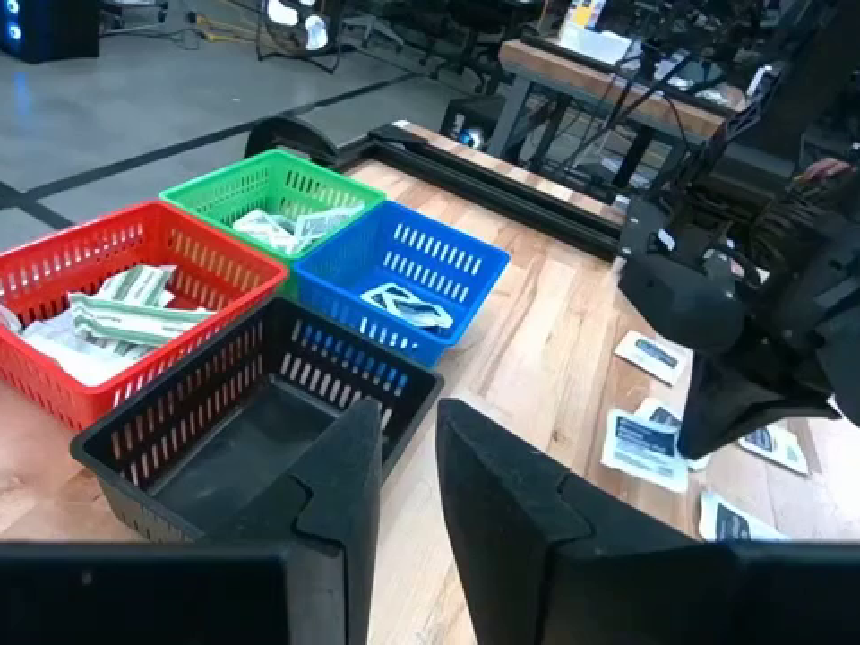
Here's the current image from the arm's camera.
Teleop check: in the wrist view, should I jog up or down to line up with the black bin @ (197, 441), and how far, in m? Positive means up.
-0.10
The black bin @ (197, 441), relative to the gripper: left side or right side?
left
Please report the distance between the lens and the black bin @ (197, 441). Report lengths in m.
0.30
